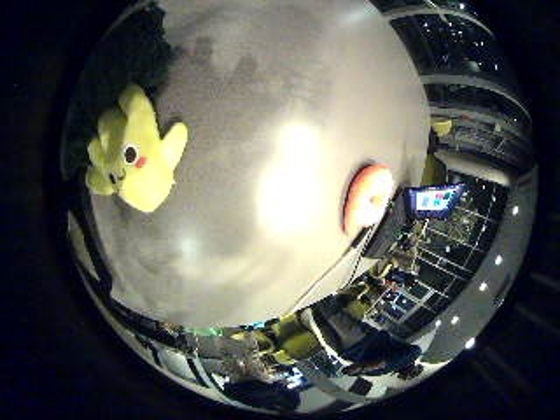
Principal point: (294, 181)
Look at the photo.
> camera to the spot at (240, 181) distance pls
12.7cm.
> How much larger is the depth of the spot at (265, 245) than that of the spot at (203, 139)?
5.9cm.
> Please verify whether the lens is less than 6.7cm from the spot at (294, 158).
Nope.
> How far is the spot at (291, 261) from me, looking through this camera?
19.2cm.
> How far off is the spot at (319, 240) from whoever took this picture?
21.4cm.
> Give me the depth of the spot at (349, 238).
27.2cm.
